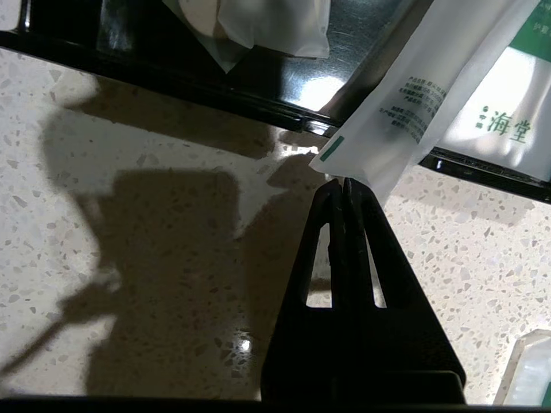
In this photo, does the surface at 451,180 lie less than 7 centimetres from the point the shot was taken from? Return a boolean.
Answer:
False
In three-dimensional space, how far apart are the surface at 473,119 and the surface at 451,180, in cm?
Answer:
About 3.6 centimetres apart.
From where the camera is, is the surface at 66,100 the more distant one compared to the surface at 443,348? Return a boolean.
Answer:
True
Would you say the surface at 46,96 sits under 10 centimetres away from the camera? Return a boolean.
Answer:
False
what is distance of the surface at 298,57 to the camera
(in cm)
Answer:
Maybe 13.8 centimetres.
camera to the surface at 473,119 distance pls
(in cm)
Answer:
About 14.4 centimetres.
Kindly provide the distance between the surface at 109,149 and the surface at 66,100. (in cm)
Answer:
roughly 2.4 centimetres
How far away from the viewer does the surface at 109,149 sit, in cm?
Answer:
16.1 centimetres from the camera.
